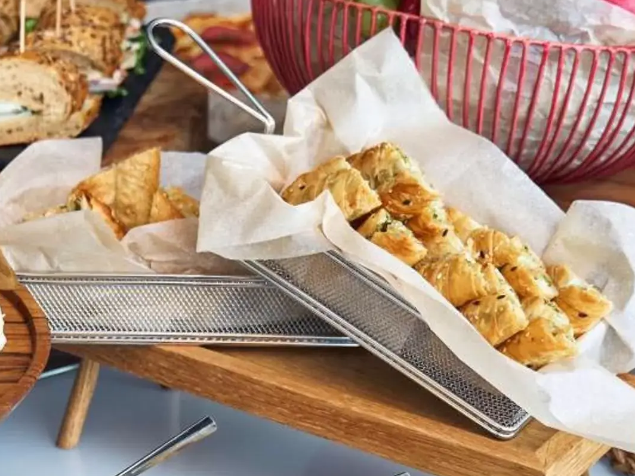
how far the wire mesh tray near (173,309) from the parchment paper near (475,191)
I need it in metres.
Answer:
~0.21 m
